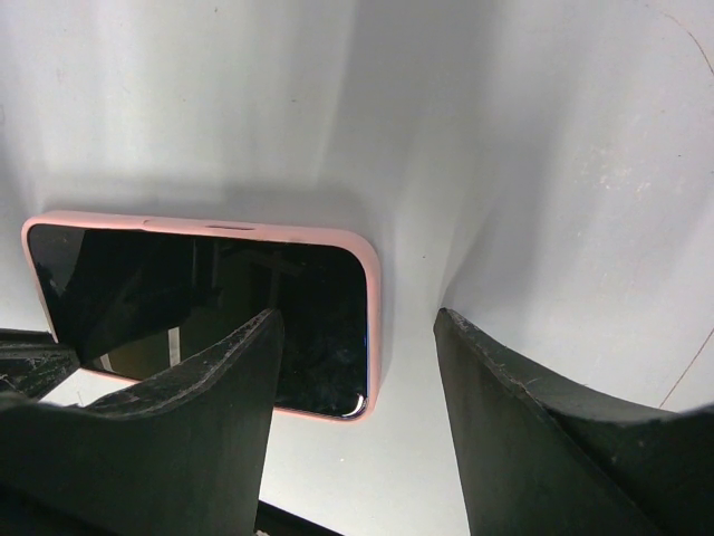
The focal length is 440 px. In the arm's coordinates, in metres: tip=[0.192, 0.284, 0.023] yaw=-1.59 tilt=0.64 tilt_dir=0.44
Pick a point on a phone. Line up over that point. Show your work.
Phone: at (140, 290)
Spot straight below the gripper: (359, 319)
Gap right in the picture ≈ -0.092 m
Gap up in the picture ≈ 0.000 m
Picture right, in the arm's axes = (cos(yaw), sin(yaw)) = (cos(-1.59), sin(-1.59)) = (-0.019, -1.000)
Picture up, in the arm's axes = (-sin(yaw), cos(yaw)) = (1.000, -0.019)
Move = gap right × picture right + gap up × picture up = -0.092 × (-0.019, -1.000) + 0.000 × (1.000, -0.019) = (0.002, 0.092) m
Goal = tip + move = (0.192, 0.284) + (0.002, 0.092) = (0.194, 0.376) m
Distance to move = √(0.002² + 0.092²) = 0.092 m
Already lined up (within 0.02 m)? 0.092 ≥ 0.02, so no
